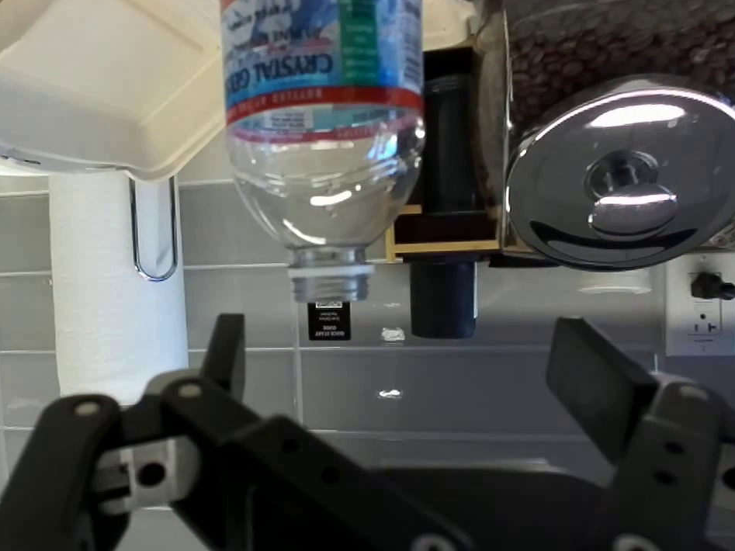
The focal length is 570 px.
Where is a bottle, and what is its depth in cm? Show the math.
Location: (322, 155)
Edge pixels: (227, 148), (424, 143)
Span in pixels = sqrt((424 - 227)^2 + (148 - 143)^2) = 197 px
Physical span ≈ 6.1 cm
Depth = focal length * physical span / span in pixels = 570 * 6.1 / 197 = 17.6 cm
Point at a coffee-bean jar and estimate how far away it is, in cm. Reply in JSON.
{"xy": [634, 178], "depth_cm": 31.9}
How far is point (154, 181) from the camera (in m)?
0.507
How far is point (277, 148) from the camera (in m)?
0.165
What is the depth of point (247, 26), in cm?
16.5
